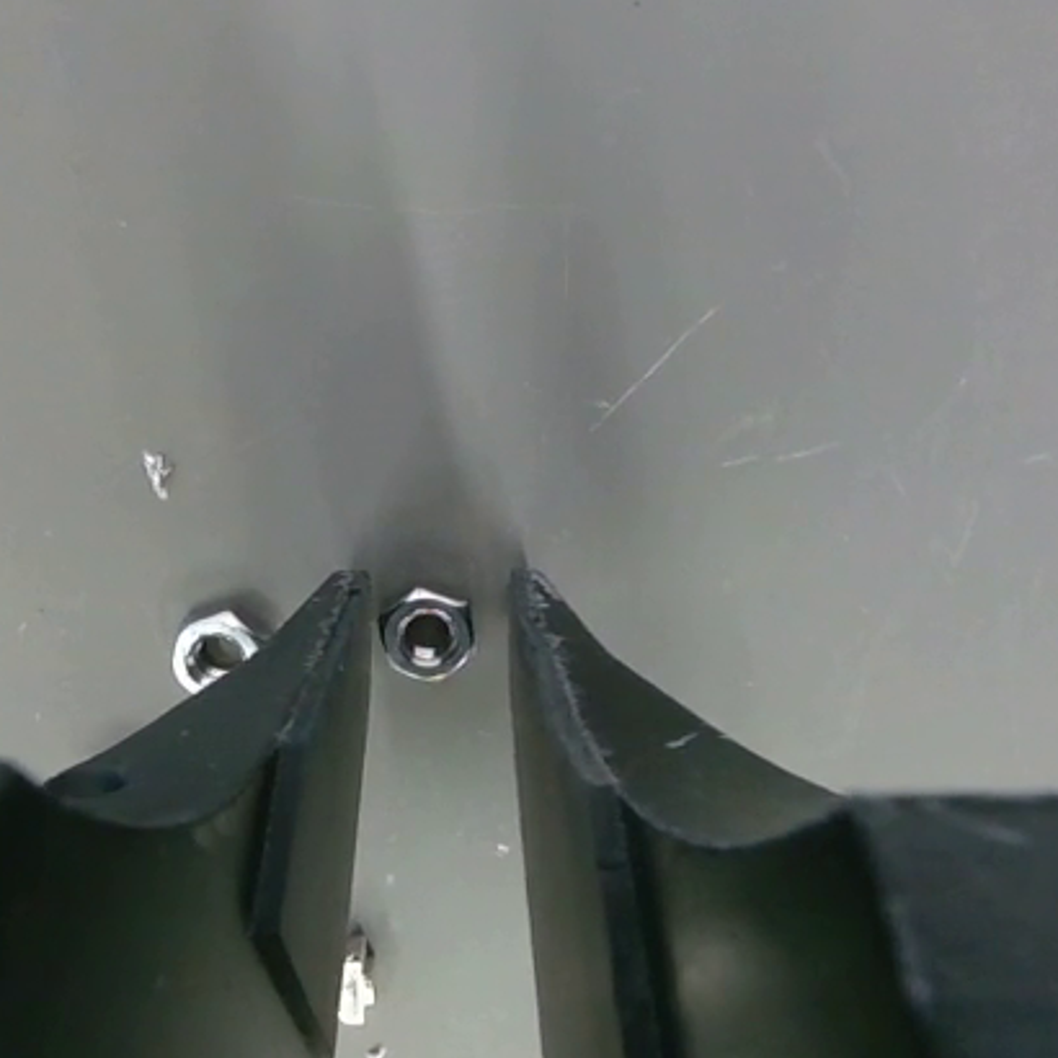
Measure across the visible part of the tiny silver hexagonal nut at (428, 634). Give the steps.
True span ≈ 1.4 cm
Endpoints: (428, 589), (428, 679)
Apparent span = 679 - 589 = 90 px
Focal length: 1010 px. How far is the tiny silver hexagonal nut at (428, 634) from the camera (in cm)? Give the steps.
Depth = focal length · true span / apparent span = 1010 · 1.4 / 90 = 15.7 cm
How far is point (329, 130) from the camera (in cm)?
13.6
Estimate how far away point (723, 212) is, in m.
0.137
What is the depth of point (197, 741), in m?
0.084
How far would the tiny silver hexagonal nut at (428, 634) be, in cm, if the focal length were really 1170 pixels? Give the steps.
Depth = focal length · true span / apparent span = 1170 · 1.4 / 90 = 18.2 cm
